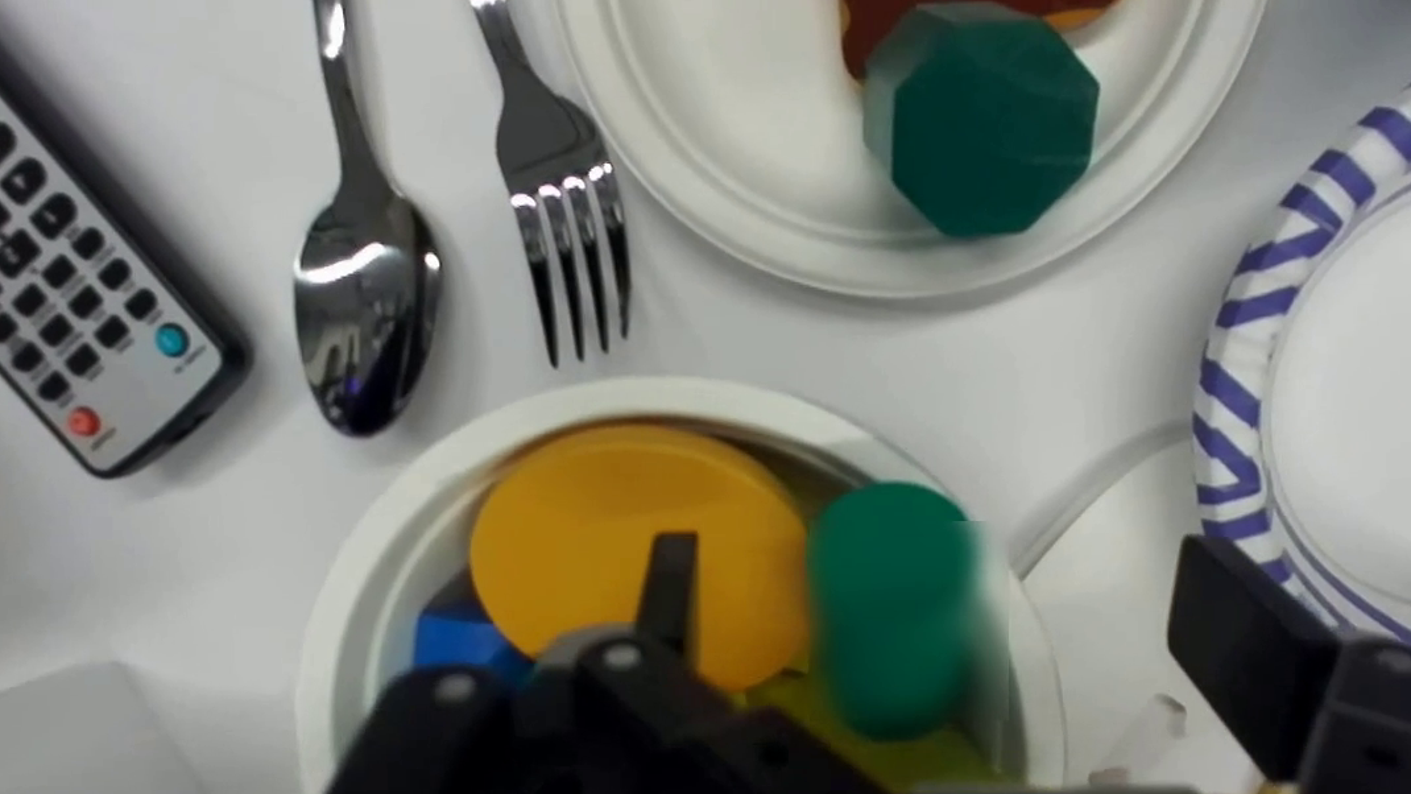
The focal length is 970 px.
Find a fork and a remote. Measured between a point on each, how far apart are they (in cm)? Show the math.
Fork: at (555, 164), depth ≈ 22.3 cm
Remote: at (57, 280), depth ≈ 22.0 cm
Difference across the image ≈ 11.6 cm
Depth difference = 22.3 - 22.0 = 0.3 cm
Straight-line distance = sqrt(difference across the image^2 + depth difference^2) = sqrt(11.6^2 + 0.3^2) = 11.6 cm
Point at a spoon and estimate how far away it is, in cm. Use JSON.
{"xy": [368, 263], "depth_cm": 21.6}
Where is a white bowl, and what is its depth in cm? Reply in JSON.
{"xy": [404, 550], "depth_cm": 19.6}
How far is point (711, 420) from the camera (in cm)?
17.9
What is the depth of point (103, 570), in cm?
25.7
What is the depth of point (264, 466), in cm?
24.7
